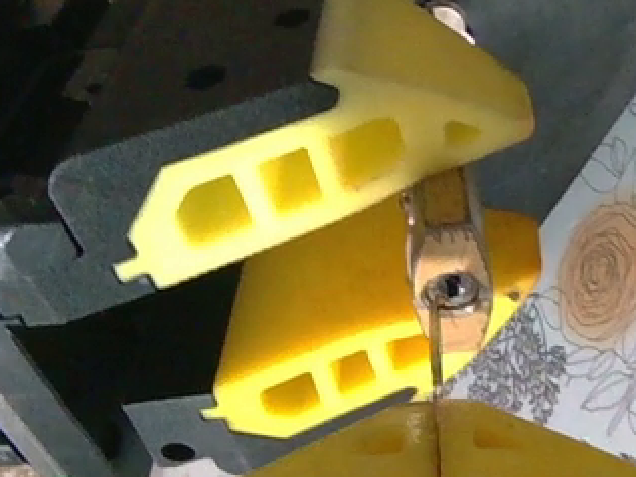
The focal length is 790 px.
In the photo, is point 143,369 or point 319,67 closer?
point 319,67

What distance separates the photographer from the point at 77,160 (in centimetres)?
10.2

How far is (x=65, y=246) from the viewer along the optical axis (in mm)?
110

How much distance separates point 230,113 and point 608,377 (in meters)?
0.136

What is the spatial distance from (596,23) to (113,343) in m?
0.117

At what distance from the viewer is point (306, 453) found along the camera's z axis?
81mm

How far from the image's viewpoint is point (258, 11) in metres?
0.120

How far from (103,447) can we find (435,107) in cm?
8.0

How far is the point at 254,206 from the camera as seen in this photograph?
4.50 inches

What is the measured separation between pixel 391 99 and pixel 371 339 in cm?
4.5

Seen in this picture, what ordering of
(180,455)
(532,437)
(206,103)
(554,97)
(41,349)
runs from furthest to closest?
(554,97)
(180,455)
(41,349)
(206,103)
(532,437)

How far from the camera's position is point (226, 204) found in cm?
11.6

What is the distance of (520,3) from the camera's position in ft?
0.526

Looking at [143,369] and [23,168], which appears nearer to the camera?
[23,168]

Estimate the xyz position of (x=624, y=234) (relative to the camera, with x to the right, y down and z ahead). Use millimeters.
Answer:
(83, -1, 205)

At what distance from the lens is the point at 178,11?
0.126 m

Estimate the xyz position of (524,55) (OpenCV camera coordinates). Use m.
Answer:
(0.046, -0.041, 0.170)
